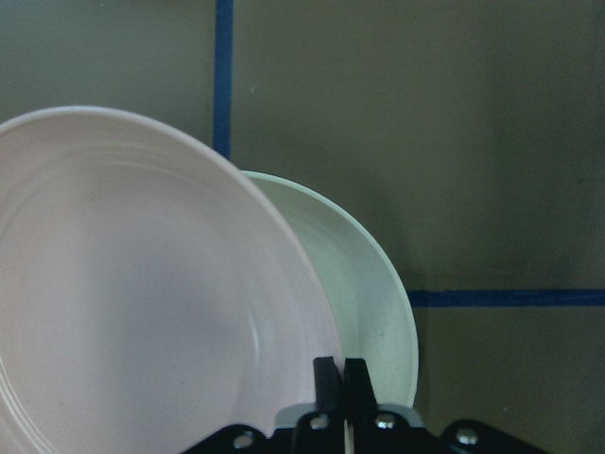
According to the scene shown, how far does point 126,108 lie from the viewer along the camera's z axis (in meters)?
0.246

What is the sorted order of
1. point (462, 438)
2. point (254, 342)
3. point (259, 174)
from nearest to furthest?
point (462, 438) < point (254, 342) < point (259, 174)

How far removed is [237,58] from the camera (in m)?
0.244

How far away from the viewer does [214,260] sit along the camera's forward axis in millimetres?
195

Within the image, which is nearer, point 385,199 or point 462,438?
point 462,438

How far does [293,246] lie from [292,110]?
0.337 feet

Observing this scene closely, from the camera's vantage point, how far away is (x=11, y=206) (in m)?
0.192

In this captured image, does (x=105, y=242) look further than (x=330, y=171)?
No

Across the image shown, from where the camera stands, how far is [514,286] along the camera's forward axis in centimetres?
25.4

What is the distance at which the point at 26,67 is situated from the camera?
246 millimetres

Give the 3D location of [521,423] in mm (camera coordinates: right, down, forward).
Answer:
(124, 116, 259)

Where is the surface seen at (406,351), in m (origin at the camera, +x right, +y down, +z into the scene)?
(0.050, 0.064, 0.227)

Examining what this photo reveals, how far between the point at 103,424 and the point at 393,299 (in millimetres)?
152

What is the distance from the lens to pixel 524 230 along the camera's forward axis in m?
0.252

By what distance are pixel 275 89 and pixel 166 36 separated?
66 mm

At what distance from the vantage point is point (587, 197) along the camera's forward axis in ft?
0.823

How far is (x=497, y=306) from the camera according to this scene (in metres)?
0.255

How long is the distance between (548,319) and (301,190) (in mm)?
162

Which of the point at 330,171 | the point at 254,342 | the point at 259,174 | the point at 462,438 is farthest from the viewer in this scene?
the point at 330,171

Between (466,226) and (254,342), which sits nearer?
(254,342)

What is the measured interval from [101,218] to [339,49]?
151mm

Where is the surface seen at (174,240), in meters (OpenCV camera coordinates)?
(-0.060, 0.007, 0.196)

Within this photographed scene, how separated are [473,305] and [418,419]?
5.89 inches
